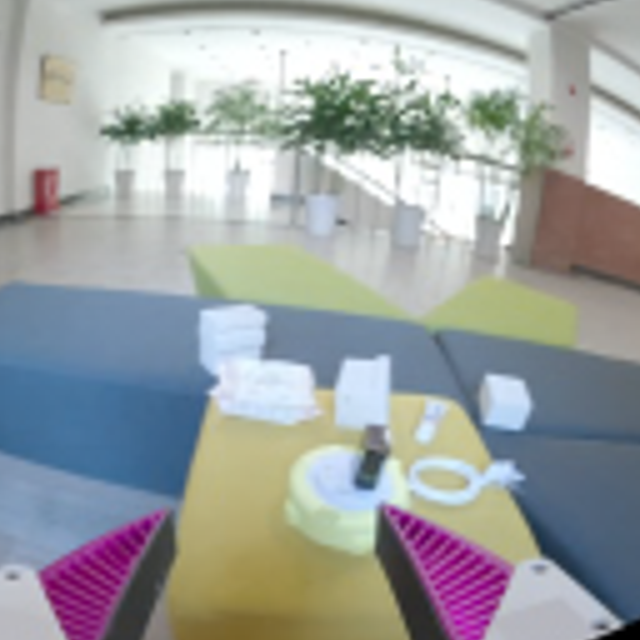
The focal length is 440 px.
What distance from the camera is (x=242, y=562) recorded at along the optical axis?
382mm

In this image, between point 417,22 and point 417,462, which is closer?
point 417,462

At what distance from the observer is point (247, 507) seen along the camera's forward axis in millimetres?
454

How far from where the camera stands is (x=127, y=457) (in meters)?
0.857

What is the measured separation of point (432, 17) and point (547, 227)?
3.310 meters

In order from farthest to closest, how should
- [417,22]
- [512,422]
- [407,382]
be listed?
[417,22], [407,382], [512,422]

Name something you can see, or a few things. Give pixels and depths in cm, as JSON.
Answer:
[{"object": "yellow table", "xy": [232, 612], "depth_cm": 32.9}, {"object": "white block", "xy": [362, 392], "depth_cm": 59.2}]

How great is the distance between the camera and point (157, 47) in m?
6.232

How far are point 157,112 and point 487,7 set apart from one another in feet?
15.690

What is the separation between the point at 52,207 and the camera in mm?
4418

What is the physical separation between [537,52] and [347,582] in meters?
6.167

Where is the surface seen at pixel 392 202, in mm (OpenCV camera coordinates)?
(851, -1345, 4857)

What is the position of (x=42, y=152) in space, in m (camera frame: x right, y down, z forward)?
(-3.242, -2.092, 4.195)

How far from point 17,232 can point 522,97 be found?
5472 millimetres

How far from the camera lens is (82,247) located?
10.498 ft

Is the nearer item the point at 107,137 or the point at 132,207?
the point at 132,207

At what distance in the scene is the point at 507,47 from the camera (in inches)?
205.38

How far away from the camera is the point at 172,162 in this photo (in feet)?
18.697
